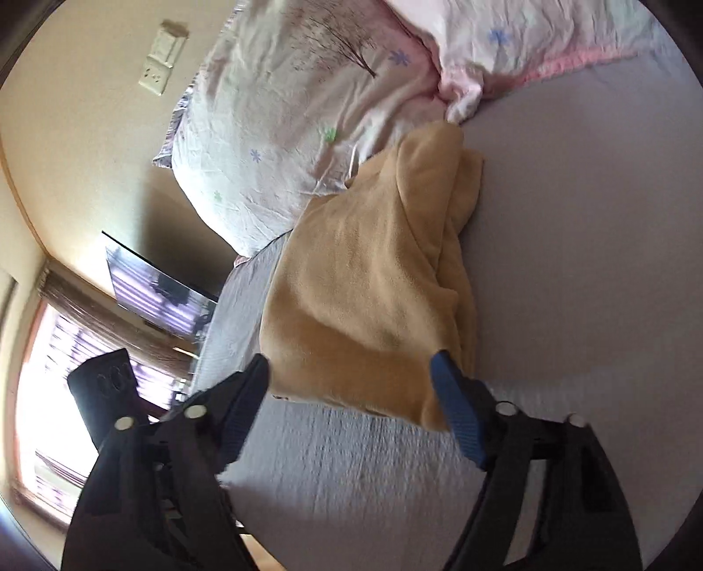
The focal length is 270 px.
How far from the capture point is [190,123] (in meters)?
0.334

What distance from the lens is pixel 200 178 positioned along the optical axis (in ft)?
1.375

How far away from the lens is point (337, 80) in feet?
0.834

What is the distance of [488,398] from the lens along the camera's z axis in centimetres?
7.5

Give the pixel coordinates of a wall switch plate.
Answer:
(161, 57)

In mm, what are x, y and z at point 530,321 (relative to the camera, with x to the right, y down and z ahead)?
(94, 18, 118)

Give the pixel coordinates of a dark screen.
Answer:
[154, 289]

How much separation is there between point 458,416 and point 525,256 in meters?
0.107

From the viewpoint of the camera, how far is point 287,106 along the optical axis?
0.933 feet

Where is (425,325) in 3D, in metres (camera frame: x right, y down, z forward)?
(0.037, 0.019, 0.127)

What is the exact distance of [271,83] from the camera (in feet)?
0.861

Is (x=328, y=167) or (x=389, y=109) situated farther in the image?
(x=328, y=167)

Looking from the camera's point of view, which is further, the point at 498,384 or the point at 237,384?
the point at 498,384

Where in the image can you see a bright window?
(48, 395)

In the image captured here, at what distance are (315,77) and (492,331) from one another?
327 mm

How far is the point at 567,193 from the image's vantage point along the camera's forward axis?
12.2cm

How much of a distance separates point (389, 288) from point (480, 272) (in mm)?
62

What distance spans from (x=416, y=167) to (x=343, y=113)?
17.4cm

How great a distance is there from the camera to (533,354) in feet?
0.359

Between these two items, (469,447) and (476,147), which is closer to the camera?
(469,447)
